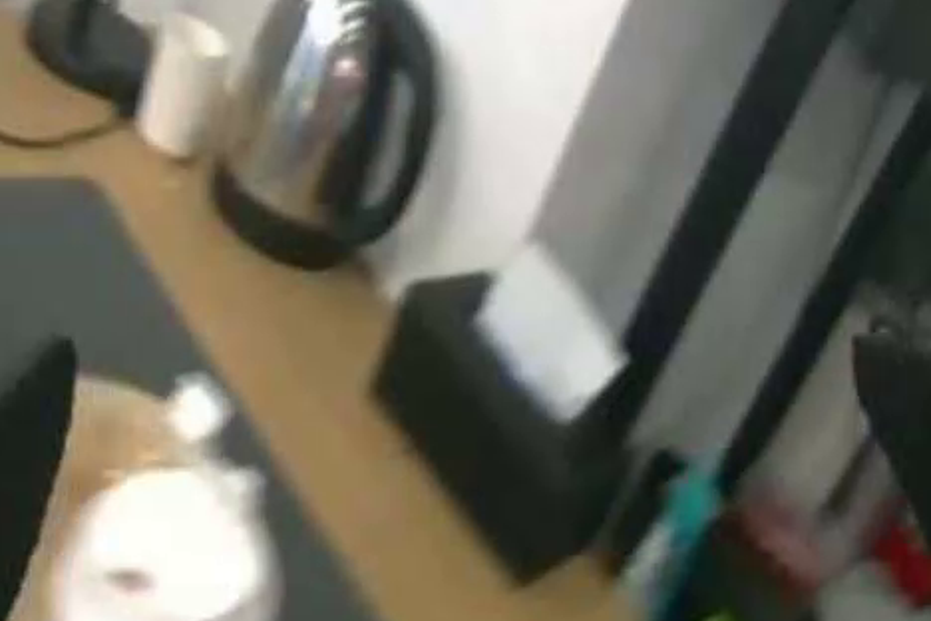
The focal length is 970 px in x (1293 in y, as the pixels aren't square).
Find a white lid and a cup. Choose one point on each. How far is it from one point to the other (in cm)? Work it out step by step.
White lid: at (166, 588), depth ≈ 37.2 cm
Cup: at (193, 56), depth ≈ 97.8 cm
Difference in the image plane ≈ 26.8 cm
Depth difference = 97.8 - 37.2 = 60.6 cm
Distance = √(difference in the image plane² + depth difference²) = √(26.8² + 60.6²) = 66.3 cm
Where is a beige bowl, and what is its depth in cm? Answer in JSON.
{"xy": [120, 424], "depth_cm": 62.3}
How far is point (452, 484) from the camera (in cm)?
84.6
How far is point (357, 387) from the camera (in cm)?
89.7
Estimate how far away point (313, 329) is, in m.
0.93
